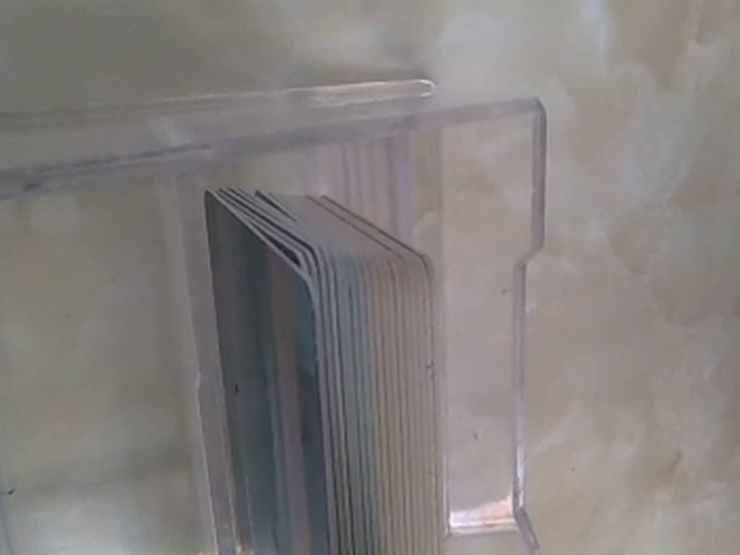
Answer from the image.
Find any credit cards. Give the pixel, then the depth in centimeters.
(371, 368), 8.5cm
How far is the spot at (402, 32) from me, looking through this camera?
Roughly 16.7cm
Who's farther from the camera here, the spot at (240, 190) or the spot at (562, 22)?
The spot at (562, 22)
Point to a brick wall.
Not in view
